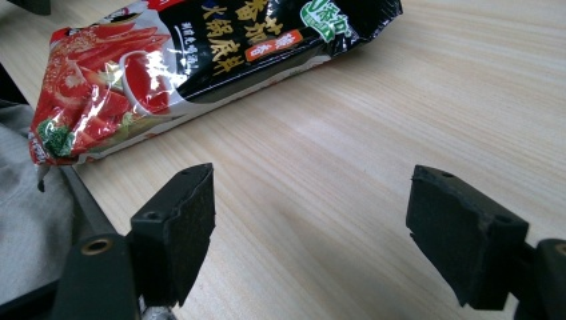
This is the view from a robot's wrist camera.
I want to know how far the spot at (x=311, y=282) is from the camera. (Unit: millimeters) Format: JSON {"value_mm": 124}
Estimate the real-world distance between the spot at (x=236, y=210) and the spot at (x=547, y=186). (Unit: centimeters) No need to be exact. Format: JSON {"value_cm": 14}
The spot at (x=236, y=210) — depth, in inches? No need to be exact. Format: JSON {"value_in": 6}
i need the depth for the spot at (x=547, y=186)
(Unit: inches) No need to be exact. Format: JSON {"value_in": 5}
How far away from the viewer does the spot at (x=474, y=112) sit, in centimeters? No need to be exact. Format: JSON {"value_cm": 14}
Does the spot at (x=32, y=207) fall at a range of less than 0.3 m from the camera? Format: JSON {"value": true}
